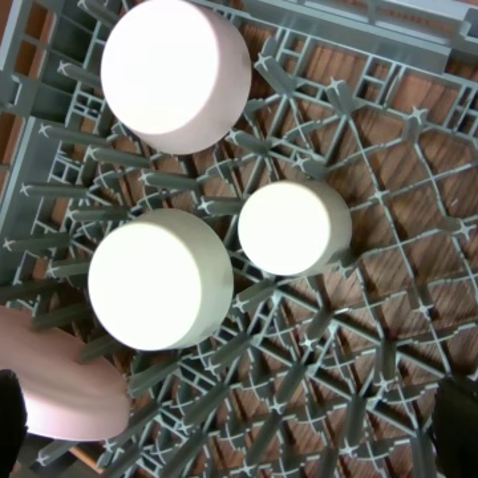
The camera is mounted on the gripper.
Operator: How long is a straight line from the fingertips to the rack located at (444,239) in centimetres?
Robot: Approx. 28.9 cm
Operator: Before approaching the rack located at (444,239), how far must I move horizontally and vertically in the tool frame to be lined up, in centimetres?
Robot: Right by 16.5 cm / down by 6.7 cm
